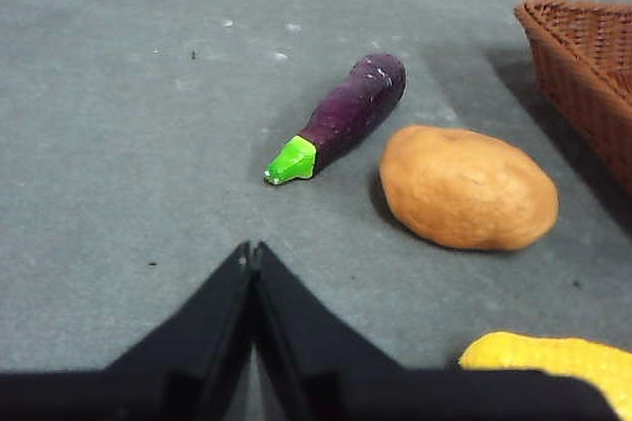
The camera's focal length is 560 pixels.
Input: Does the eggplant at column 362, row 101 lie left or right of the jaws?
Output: right
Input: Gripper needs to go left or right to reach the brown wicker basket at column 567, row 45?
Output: right
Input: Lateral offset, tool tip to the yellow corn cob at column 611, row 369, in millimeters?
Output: right by 130 mm
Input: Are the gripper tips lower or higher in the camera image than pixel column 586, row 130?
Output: lower
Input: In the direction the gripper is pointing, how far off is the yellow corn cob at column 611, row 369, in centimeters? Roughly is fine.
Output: 5 cm
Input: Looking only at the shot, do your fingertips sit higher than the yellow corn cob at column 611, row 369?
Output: yes
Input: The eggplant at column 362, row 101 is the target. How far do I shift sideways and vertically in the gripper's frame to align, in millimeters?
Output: right by 73 mm, down by 30 mm
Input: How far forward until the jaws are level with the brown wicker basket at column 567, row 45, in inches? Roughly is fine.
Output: 11 in
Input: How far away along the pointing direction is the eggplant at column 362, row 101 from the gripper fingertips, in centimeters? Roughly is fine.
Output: 24 cm
